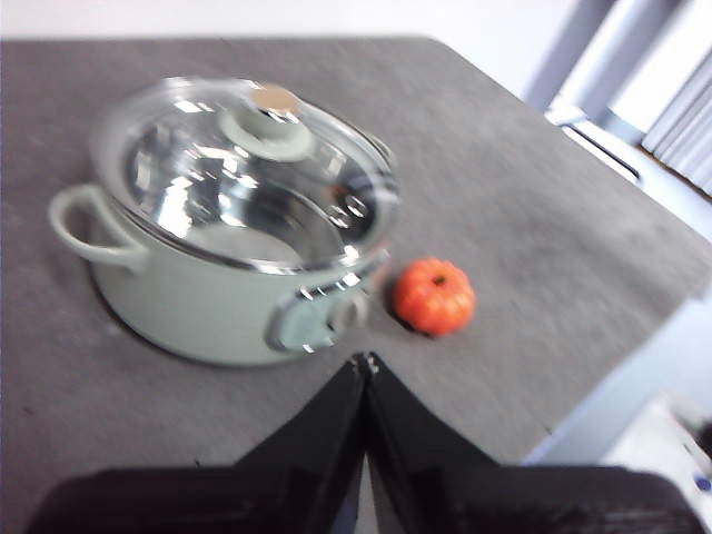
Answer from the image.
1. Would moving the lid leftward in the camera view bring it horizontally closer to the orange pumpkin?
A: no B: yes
A
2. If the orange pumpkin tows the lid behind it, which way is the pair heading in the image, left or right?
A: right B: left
A
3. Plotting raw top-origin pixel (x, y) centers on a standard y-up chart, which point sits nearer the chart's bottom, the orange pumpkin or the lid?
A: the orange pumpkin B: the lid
B
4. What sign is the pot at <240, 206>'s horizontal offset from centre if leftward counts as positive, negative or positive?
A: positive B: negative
A
